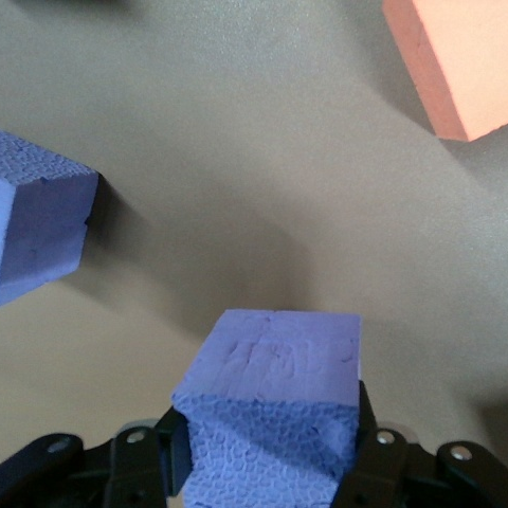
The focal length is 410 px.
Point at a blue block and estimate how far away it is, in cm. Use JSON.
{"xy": [28, 196], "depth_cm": 16.9}
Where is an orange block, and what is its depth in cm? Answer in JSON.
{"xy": [486, 60], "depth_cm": 12.8}
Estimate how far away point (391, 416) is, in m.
0.24
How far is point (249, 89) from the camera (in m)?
0.19
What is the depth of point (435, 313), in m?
0.22
